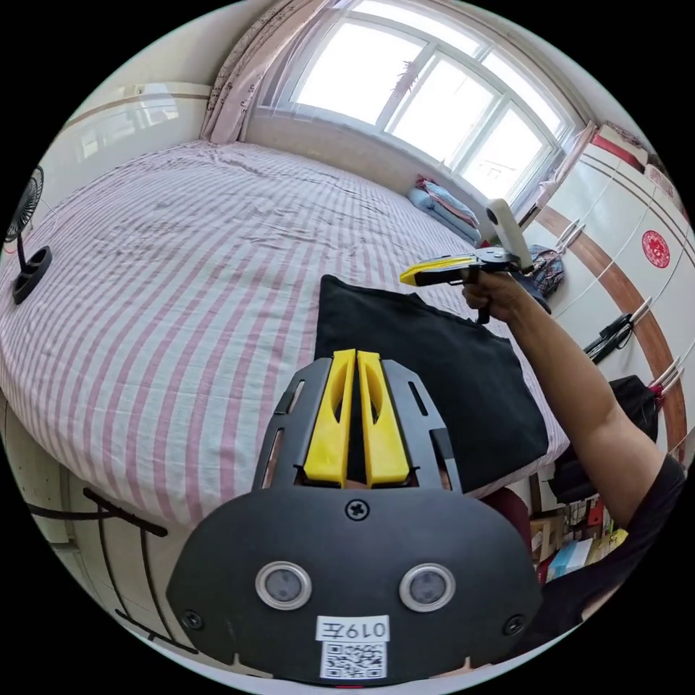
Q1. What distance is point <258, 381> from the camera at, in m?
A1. 0.329 m, roughly.

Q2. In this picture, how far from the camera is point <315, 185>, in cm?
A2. Somewhere near 107.6 cm.

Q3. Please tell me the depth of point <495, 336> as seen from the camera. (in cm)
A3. Point <495, 336> sits about 77.9 cm away.

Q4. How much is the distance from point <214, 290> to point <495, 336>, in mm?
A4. That's roughly 1035 mm.

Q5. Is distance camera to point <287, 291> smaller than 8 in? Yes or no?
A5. No

